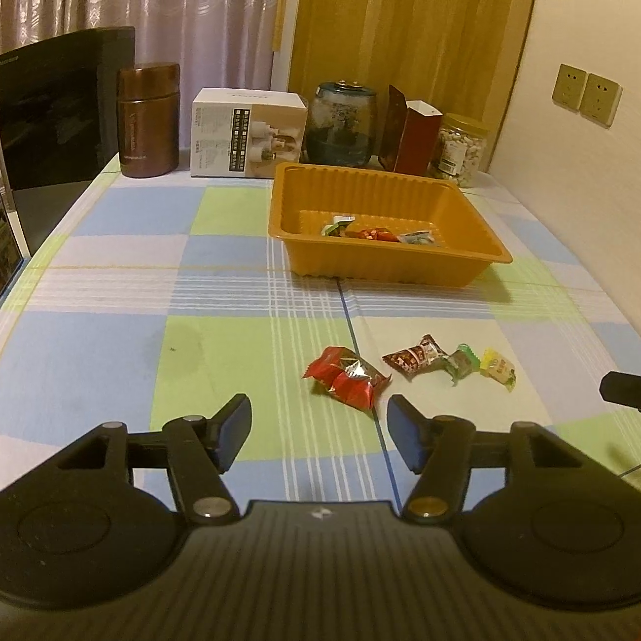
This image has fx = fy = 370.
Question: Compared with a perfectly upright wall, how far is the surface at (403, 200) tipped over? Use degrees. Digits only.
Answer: 14

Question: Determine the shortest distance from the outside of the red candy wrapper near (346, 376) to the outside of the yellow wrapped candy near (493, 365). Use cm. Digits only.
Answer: 10

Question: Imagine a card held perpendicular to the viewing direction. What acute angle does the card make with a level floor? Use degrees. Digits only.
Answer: 46

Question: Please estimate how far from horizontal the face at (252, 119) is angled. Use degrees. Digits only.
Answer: 88

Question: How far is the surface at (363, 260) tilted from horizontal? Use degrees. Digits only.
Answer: 73

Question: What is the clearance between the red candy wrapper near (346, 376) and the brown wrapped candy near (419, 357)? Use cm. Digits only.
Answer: 3

